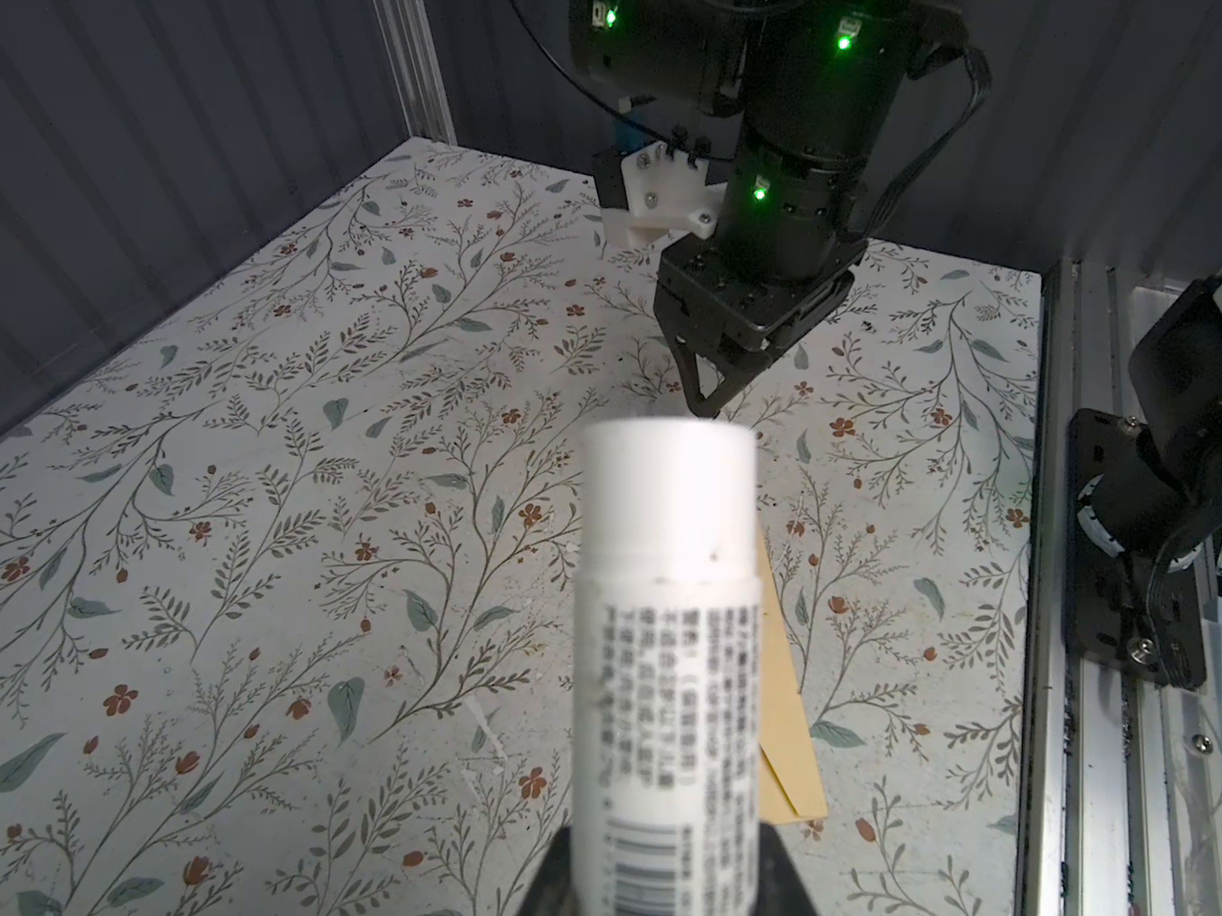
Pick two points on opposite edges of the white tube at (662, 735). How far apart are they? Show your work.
Actual size ≈ 2.0 cm
Edge pixels: (573, 735), (757, 737)
Size in pixels = √((757 - 573)² + (737 - 735)²) = 184 px
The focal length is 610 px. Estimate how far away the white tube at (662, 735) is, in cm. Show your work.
Depth = focal length · actual size / size in pixels = 610 · 2.0 / 184 = 6.6 cm
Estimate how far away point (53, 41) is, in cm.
43.0
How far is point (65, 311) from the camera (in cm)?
48.4
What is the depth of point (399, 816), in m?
0.302
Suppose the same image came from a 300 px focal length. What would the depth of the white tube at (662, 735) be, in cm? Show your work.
Depth = focal length · actual size / size in pixels = 300 · 2.0 / 184 = 3.3 cm
